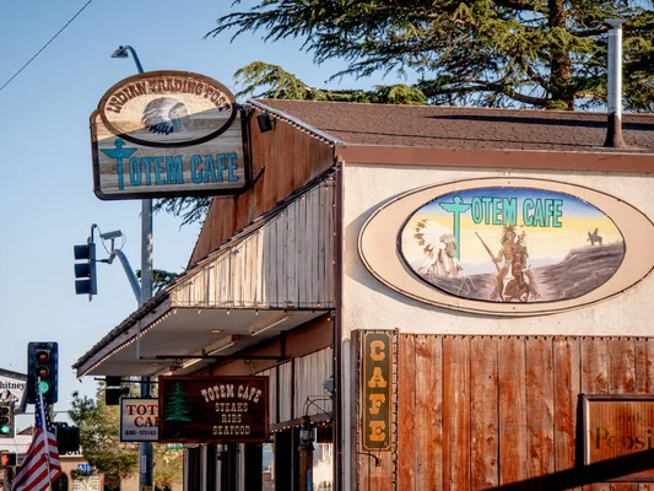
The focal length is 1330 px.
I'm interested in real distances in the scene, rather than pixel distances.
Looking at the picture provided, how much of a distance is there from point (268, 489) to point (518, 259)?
26.1ft

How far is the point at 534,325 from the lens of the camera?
1689cm

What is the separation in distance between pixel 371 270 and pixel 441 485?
2.78 m

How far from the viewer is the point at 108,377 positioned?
3028 centimetres

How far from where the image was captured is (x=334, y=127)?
1939cm

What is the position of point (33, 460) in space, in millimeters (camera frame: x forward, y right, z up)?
(23980, -5290, -3885)

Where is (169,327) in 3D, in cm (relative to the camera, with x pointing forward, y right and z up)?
(1944, -230, -119)

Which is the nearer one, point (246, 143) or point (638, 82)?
point (246, 143)

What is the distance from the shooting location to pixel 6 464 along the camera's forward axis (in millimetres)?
35411

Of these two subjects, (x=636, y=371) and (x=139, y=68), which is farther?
(x=139, y=68)

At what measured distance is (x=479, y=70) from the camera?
117ft

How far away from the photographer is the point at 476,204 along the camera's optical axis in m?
16.9

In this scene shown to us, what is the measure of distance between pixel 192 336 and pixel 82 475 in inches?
1728

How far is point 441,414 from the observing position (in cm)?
1648

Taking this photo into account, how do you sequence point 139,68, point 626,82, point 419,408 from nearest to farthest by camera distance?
point 419,408, point 139,68, point 626,82

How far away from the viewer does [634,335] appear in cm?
1704

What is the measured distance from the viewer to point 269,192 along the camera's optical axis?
2173 centimetres

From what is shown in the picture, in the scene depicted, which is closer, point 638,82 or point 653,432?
point 653,432

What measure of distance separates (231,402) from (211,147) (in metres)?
5.03

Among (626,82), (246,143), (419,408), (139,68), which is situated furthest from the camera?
(626,82)

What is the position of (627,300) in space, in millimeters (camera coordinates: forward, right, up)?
(17090, 3853, -700)

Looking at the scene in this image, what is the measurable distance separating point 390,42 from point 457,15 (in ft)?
8.12

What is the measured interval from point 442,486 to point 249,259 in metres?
3.77
